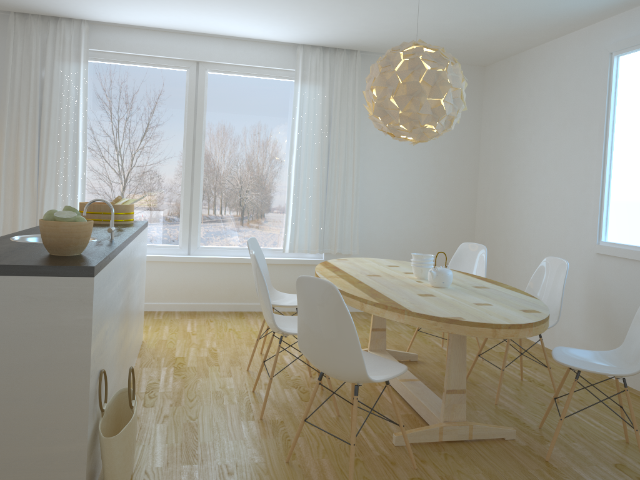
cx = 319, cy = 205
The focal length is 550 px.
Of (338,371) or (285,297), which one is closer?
(338,371)

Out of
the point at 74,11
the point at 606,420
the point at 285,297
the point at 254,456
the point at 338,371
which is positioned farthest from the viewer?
the point at 74,11

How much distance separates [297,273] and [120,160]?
2.07 meters

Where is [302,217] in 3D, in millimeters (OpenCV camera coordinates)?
(-173, 122, 5566)

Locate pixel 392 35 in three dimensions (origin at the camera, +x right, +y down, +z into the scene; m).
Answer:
(0.66, -1.54, 5.03)

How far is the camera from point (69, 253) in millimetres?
2243

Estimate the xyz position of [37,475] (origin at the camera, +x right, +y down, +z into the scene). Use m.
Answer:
(-1.02, 0.98, 2.00)

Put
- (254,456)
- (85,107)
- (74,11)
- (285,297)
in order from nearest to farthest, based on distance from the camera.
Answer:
1. (254,456)
2. (285,297)
3. (74,11)
4. (85,107)

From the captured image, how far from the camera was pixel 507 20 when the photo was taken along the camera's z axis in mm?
4434

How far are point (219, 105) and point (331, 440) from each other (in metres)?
3.66

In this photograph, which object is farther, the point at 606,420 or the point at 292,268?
the point at 292,268

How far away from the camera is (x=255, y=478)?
2412 mm

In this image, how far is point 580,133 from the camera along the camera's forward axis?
14.8 feet

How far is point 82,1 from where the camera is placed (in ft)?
14.9

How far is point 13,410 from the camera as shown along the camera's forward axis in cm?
198

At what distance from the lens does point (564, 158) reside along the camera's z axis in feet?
15.4

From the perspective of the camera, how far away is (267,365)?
3.93 meters

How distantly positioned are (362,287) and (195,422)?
1.15 m

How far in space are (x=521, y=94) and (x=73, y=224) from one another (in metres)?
4.45

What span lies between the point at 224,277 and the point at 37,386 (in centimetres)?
354

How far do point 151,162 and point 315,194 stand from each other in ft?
5.41

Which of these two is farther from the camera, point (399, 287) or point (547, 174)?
point (547, 174)

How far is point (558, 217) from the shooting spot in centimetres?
473
